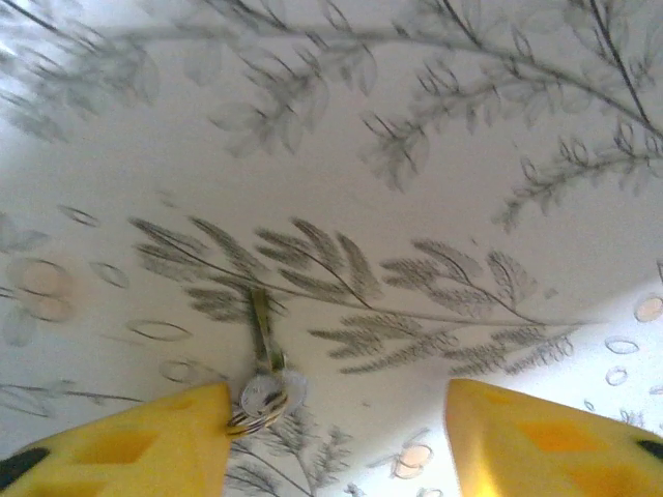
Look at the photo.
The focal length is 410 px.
What distance is the surface at [34, 397] from the camera at, in millimeters? No need to be exact. Write numbers in words. Eighty-four millimetres
What's the depth to the small key near [260, 329], in millimeters? No need to be exact. Write numbers in words. Eighty-seven millimetres
What's the depth of the surface at [493, 335] in this frame, in millimeters? No need to be exact. Write numbers in words. Ninety-nine millimetres
Which is nearer to us in this shot, the surface at [480, 323] or the surface at [67, 111]? The surface at [67, 111]
How far does the surface at [570, 167] lie from the point of view of this shot, in millimeters? No need to be exact. Write numbers in words. Eighty-four millimetres
Straight-line distance, the surface at [34, 397] to the small key near [260, 329], in millimeters? No need to be exact. Write numbers in words. Forty-nine millimetres
Camera distance of the surface at [79, 123], in millimeters? No need to be exact. Write numbers in words. Sixty-five millimetres
Determine the distance from the surface at [480, 323] to the surface at [493, 335]. (in millimeters) No need to be exact. Write numbers in words. Six millimetres
